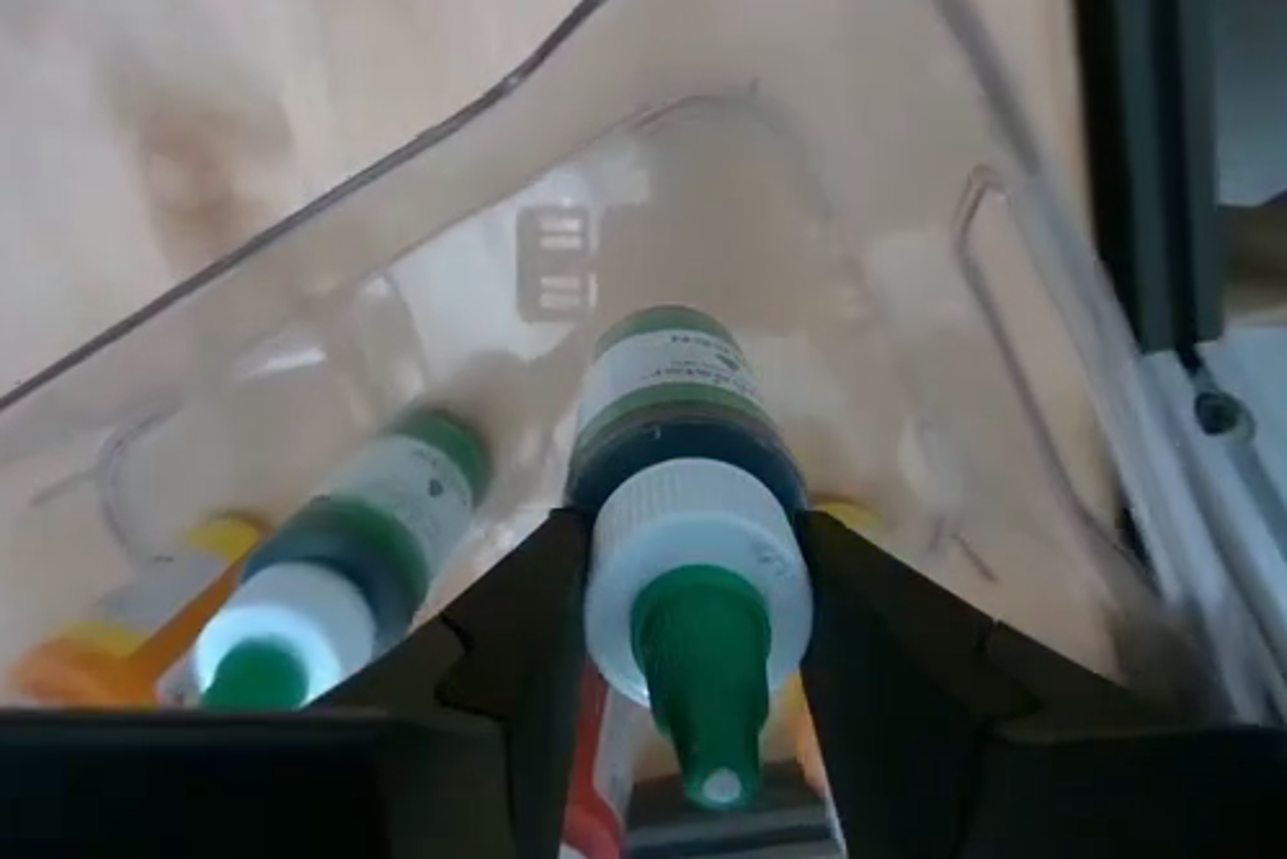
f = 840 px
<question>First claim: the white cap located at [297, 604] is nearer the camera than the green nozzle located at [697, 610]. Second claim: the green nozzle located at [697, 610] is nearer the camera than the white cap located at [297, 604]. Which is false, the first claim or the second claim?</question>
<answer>the first claim</answer>
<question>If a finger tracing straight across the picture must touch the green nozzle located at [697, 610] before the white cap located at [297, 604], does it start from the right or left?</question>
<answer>right</answer>
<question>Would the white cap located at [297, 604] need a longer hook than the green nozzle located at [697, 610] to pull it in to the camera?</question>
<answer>yes</answer>
